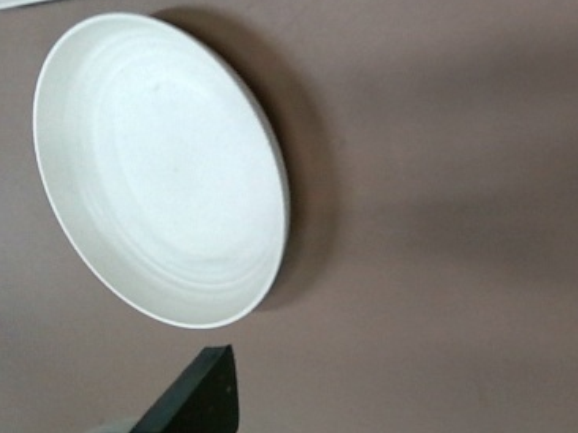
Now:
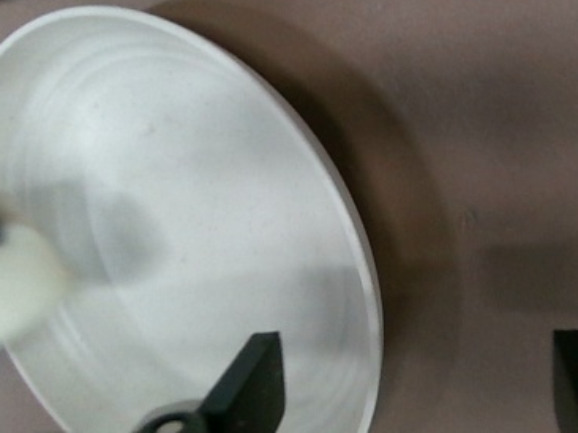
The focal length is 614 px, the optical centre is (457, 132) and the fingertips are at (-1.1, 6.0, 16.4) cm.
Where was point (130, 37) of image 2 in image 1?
[143, 30]
